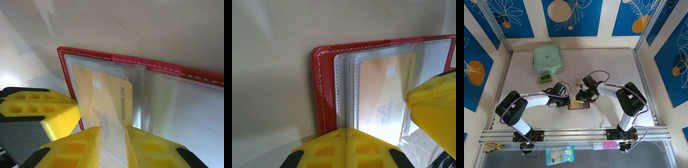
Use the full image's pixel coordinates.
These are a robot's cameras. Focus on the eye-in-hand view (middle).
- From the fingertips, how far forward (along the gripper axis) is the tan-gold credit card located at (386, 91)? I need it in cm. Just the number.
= 1.9
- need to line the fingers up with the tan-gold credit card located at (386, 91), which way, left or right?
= right
